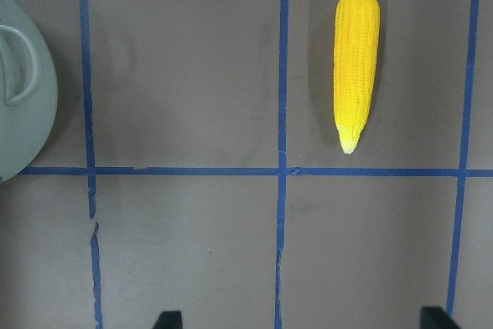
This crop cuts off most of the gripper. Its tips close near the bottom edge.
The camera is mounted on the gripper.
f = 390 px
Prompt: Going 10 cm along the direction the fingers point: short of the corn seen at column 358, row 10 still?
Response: Yes

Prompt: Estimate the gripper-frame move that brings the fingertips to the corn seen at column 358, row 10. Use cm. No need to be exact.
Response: Right 9 cm, up 22 cm and forward 30 cm

